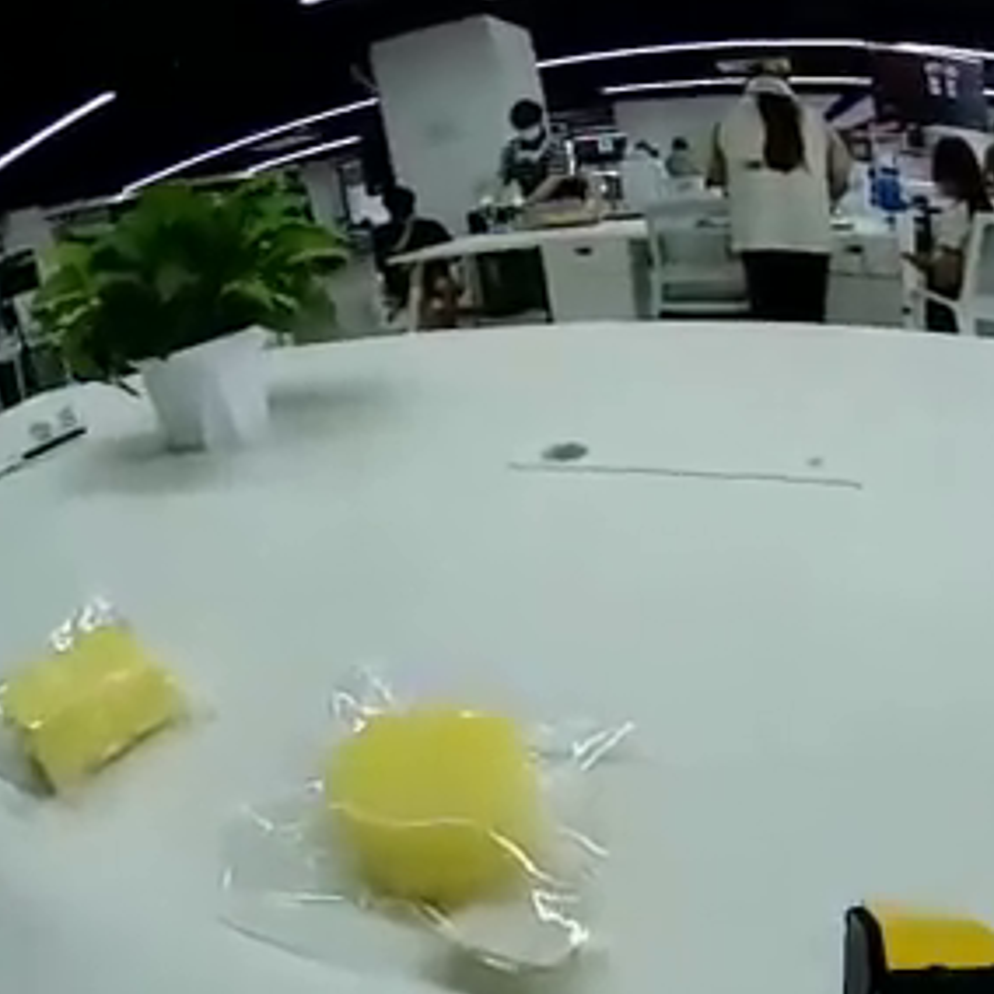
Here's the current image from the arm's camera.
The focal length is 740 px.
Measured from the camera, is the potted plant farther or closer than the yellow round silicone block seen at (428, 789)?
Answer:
Farther.
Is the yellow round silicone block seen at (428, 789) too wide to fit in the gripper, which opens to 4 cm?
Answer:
Yes.
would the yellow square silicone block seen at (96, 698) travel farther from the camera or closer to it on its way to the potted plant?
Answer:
Farther.
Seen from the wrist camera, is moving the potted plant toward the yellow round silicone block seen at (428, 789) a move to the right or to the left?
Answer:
Right.
